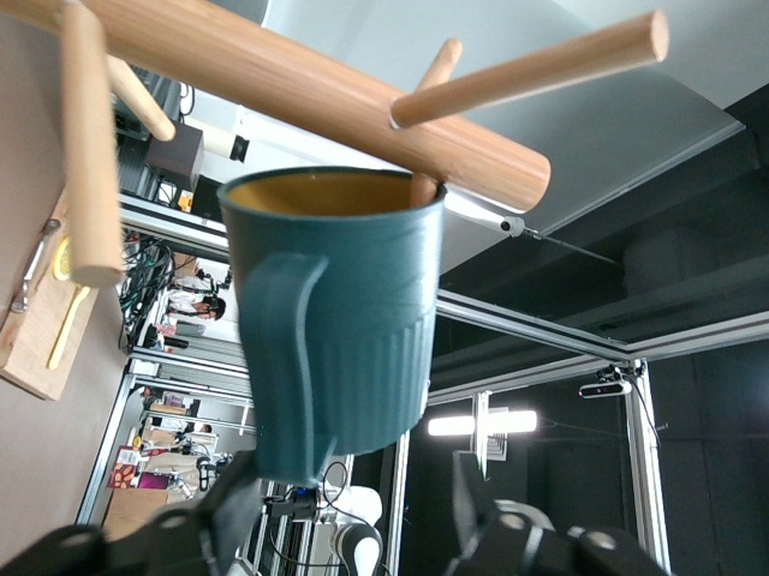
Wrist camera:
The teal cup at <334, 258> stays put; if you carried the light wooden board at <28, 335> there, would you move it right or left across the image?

right

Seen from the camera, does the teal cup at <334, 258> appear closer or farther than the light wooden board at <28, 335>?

closer

